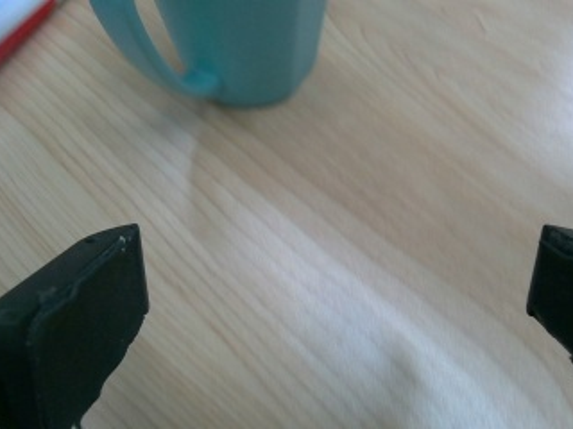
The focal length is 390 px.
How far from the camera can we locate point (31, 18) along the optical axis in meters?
0.224

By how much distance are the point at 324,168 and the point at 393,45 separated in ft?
0.317

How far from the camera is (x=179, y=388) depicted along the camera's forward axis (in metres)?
0.142

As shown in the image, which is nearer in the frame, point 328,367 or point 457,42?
point 328,367

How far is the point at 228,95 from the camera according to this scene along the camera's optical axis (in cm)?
19.4

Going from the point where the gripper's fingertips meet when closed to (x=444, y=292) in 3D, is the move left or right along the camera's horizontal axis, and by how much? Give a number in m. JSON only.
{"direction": "right", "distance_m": 0.051}

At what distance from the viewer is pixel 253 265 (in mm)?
163

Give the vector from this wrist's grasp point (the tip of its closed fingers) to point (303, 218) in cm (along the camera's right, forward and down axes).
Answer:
(-0.6, 6.0, -0.7)

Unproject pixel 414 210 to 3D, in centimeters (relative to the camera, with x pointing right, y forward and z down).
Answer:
(5.8, 17.4, -0.2)

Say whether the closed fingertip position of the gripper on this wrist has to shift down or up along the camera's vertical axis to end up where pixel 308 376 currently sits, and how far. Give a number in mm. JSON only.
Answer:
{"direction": "down", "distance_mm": 51}

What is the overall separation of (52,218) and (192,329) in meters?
0.083

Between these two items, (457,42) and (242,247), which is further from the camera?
(457,42)

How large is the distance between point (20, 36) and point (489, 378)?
288mm

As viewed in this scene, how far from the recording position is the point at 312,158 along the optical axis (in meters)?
0.187

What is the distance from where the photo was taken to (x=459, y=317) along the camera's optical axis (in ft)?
0.495

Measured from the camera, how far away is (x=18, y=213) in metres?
0.177

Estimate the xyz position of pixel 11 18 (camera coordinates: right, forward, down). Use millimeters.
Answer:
(-148, 214, -106)

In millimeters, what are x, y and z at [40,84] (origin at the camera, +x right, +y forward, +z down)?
(-133, 214, -70)

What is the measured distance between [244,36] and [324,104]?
0.059 meters

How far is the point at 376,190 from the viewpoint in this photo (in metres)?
0.178

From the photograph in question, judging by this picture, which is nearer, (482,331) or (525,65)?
(482,331)

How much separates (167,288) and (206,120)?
0.290ft

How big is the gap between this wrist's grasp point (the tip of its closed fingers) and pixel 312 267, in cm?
5.2

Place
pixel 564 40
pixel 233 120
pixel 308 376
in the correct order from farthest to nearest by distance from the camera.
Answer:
pixel 564 40
pixel 233 120
pixel 308 376

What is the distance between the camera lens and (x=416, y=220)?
17.1 cm

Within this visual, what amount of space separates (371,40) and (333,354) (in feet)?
0.584

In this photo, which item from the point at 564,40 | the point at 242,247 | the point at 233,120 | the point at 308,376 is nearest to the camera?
the point at 308,376
